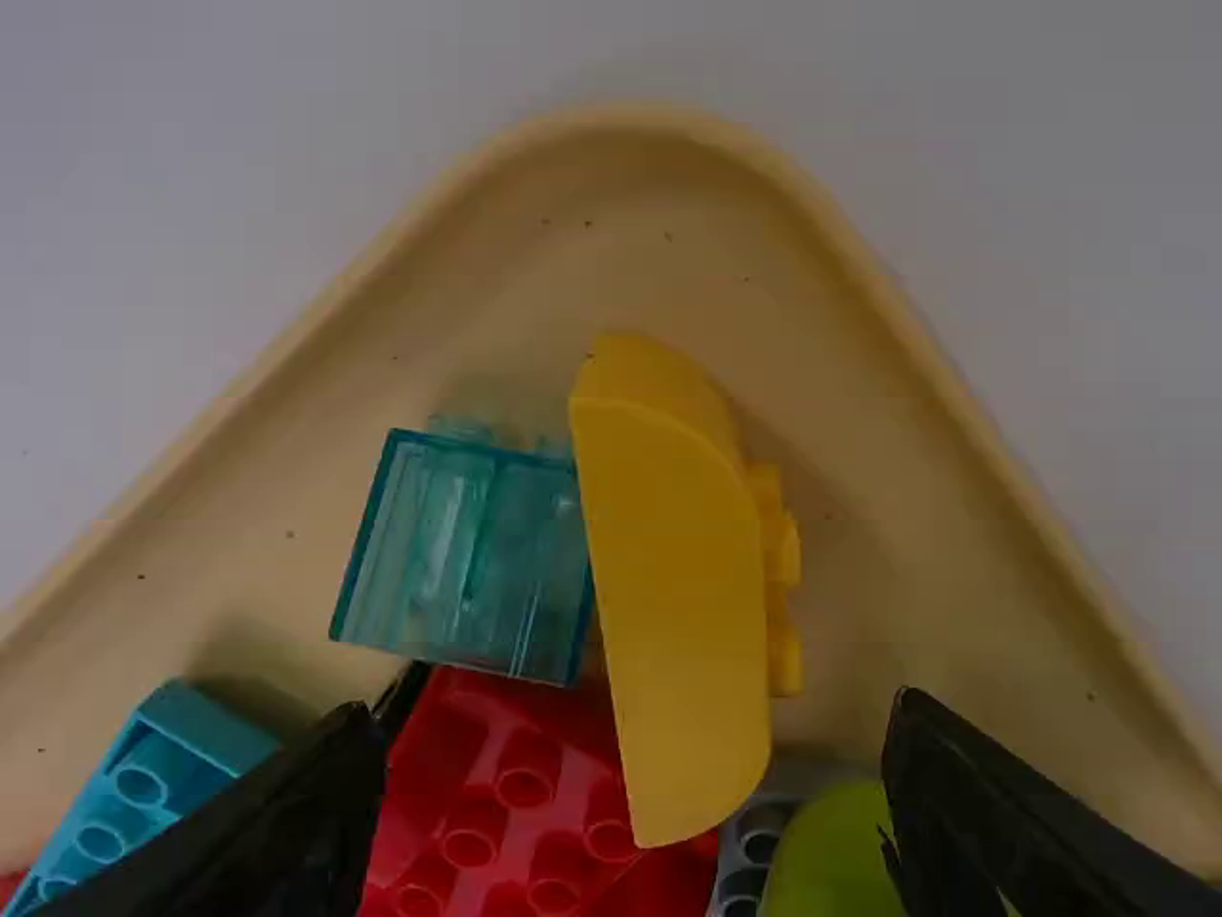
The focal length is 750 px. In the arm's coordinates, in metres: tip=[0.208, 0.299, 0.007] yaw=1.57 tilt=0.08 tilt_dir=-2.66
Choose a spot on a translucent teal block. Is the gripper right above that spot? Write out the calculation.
Translucent teal block: pixel (468, 568)
Going straight down, the gripper lands at: (631, 722)
Gap right in the image ≈ -0.022 m
Gap up in the image ≈ 0.016 m
Image right, in the arm's axes = (cos(yaw), sin(yaw)) = (cos(1.57), sin(1.57)) = (0.001, 1.000)
Image up, in the arm's axes = (-sin(yaw), cos(yaw)) = (-1.000, 0.001)
Move = gap right × image right + gap up × image up = -0.022 × (0.001, 1.000) + 0.016 × (-1.000, 0.001) = (-0.016, -0.022) m
New position = tip + move = (0.208, 0.299) + (-0.016, -0.022) = (0.192, 0.277) m
Length of the move = √((-0.016)² + (-0.022)²) = 0.027 m
Lined up (within 0.02 m)? 0.027 ≥ 0.02, so no
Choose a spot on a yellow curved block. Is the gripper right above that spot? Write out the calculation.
Yellow curved block: pixel (690, 526)
Going straight down, the gripper lands at: (631, 722)
Gap right in the image ≈ 0.007 m
Gap up in the image ≈ 0.028 m
Image right, in the arm's axes = (cos(yaw), sin(yaw)) = (cos(1.57), sin(1.57)) = (0.001, 1.000)
Image up, in the arm's axes = (-sin(yaw), cos(yaw)) = (-1.000, 0.001)
Move = gap right × image right + gap up × image up = 0.007 × (0.001, 1.000) + 0.028 × (-1.000, 0.001) = (-0.028, 0.007) m
New position = tip + move = (0.208, 0.299) + (-0.028, 0.007) = (0.180, 0.306) m
Length of the move = √((-0.028)² + 0.007²) = 0.029 m
Lined up (within 0.02 m)? 0.029 ≥ 0.02, so no
